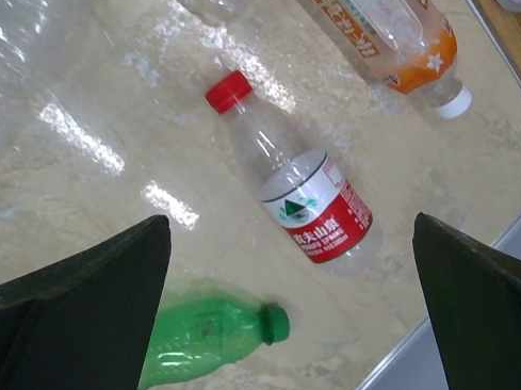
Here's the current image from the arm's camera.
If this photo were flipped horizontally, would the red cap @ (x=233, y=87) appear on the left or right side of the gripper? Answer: Right
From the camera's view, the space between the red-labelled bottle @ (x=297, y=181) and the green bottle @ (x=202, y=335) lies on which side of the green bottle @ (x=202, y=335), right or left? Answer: Right
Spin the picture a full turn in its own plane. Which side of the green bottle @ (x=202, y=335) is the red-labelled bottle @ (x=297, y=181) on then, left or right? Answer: Right
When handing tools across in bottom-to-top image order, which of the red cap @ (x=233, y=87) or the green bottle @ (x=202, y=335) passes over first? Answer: The green bottle
